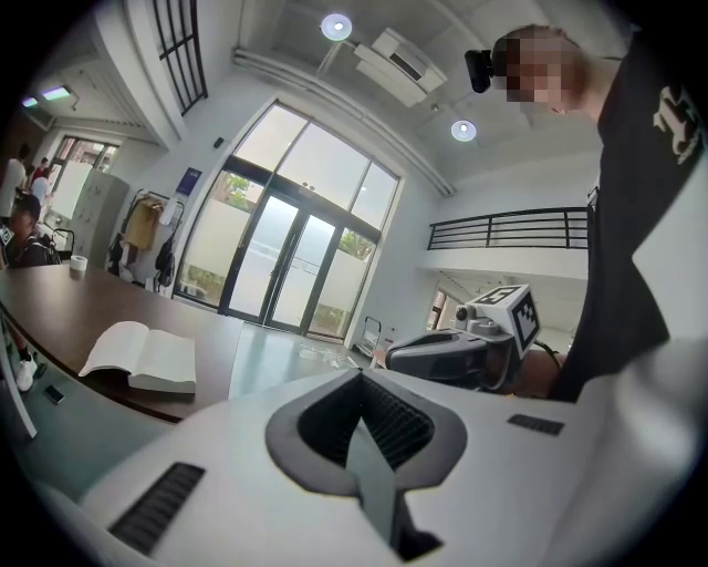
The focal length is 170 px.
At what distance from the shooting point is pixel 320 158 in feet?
10.060

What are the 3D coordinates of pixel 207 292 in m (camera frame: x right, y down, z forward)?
(-2.685, 0.133, 2.418)

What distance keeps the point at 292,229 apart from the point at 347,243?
118.5 cm

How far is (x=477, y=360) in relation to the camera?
138 millimetres

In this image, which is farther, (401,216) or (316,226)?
(401,216)

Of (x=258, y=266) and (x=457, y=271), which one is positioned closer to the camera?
(x=258, y=266)

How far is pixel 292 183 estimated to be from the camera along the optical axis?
9.369 ft

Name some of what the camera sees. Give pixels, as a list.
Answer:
- book (143, 357)

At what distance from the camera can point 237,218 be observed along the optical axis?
252.2 cm

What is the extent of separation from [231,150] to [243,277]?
7.934 feet

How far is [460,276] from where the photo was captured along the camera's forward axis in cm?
423.8

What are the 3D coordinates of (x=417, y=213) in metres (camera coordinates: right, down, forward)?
(1.563, -1.881, 4.028)

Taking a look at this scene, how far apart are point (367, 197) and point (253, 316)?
3.515 meters

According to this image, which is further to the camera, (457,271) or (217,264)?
(457,271)

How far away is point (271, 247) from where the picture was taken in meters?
2.869

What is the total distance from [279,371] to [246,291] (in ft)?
5.553

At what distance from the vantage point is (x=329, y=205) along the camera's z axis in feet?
10.601

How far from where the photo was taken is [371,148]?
3378mm
